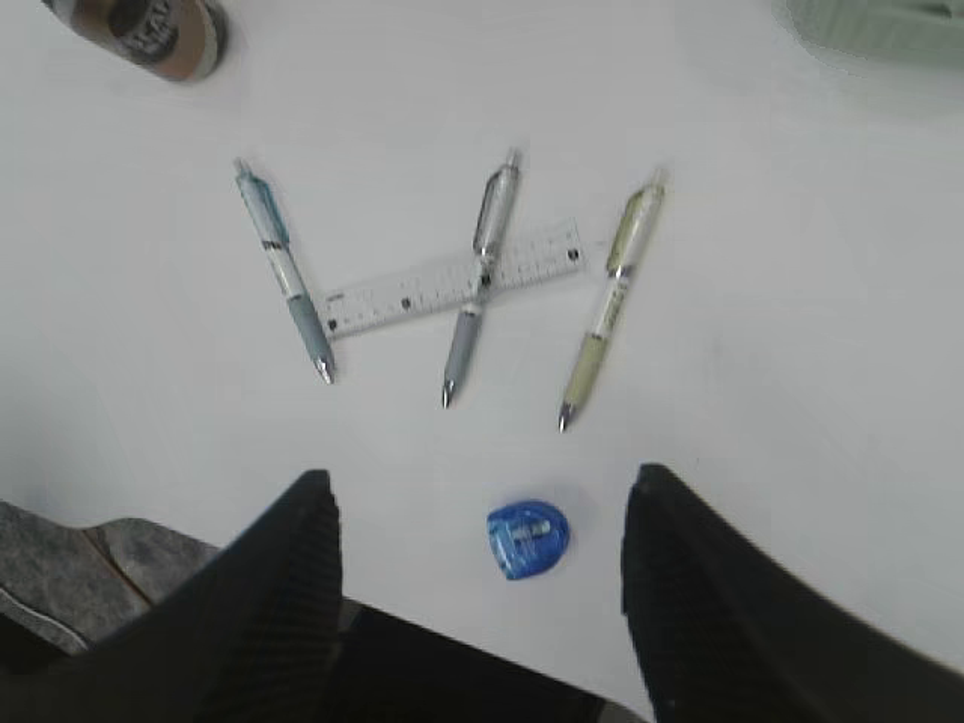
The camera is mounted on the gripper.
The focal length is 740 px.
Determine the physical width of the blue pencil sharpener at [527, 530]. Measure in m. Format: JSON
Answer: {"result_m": 0.040}
